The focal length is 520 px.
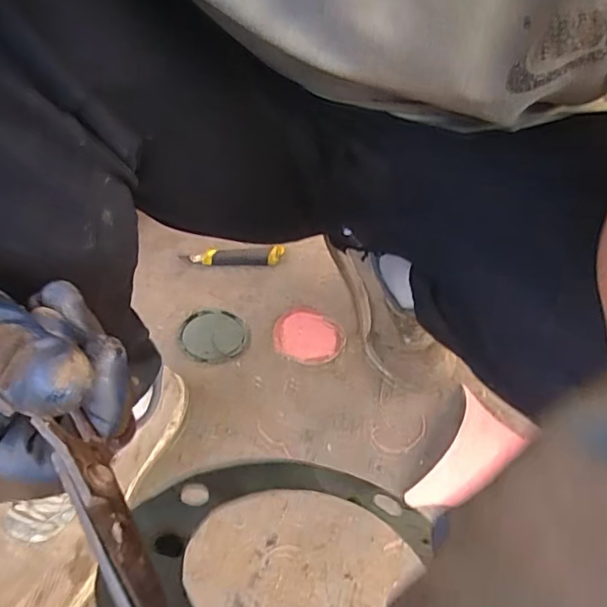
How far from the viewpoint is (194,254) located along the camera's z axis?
836mm

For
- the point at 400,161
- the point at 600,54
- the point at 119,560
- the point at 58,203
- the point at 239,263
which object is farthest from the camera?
the point at 239,263

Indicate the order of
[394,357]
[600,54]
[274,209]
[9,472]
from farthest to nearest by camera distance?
1. [394,357]
2. [274,209]
3. [600,54]
4. [9,472]

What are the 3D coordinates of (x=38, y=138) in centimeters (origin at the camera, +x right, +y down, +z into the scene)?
(-12.4, -7.8, 24.4)

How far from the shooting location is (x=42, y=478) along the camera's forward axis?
19.8cm

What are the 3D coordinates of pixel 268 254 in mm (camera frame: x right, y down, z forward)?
(-57, -80, 840)

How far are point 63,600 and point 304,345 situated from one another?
40.1 centimetres

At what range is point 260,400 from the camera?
0.663m

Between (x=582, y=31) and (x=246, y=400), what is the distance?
1.755ft

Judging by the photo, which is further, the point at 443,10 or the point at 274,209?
the point at 274,209

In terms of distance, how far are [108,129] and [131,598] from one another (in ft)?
0.697

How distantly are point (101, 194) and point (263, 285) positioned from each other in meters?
0.521

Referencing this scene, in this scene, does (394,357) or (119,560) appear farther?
(394,357)

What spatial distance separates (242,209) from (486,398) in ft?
1.446

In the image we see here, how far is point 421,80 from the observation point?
258 mm

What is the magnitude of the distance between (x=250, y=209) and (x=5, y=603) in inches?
15.43

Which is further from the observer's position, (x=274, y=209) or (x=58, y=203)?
(x=274, y=209)

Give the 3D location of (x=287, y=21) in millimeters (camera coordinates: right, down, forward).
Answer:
(-7, -128, 236)

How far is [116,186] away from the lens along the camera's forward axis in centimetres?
30.7

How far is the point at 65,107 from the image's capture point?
0.241m

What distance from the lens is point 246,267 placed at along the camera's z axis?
830 millimetres

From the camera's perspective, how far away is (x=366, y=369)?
2.327ft

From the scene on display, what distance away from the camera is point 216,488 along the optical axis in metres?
0.234
